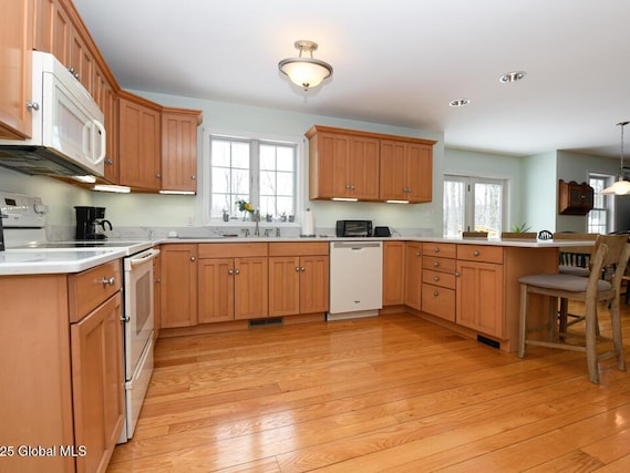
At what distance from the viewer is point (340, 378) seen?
216 centimetres

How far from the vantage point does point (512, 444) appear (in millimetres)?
1469

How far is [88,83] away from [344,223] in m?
2.71

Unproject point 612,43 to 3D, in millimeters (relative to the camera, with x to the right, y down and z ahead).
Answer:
(2313, -1494, 2449)

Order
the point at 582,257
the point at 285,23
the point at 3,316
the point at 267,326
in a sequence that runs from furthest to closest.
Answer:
the point at 582,257 > the point at 267,326 > the point at 285,23 > the point at 3,316

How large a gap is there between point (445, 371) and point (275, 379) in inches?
46.2

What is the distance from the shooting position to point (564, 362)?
7.67 ft

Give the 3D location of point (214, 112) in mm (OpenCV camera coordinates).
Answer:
(-1118, -1382, 3669)

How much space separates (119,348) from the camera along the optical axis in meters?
1.45

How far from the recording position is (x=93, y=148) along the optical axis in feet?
6.44

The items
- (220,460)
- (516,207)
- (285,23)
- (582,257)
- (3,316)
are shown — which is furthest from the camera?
(516,207)

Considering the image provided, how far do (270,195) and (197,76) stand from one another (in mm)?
1437

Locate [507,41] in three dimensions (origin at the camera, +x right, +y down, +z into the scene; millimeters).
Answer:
(1485, -1499, 2455)

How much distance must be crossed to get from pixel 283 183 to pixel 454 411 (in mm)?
3008

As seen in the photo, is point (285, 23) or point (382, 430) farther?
point (285, 23)

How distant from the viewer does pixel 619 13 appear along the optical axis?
2.10 metres

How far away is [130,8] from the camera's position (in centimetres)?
218

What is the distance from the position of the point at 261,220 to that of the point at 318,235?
0.72m

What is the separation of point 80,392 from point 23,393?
132 millimetres

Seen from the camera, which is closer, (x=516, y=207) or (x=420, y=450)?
(x=420, y=450)

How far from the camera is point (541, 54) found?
104 inches

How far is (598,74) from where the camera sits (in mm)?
2961
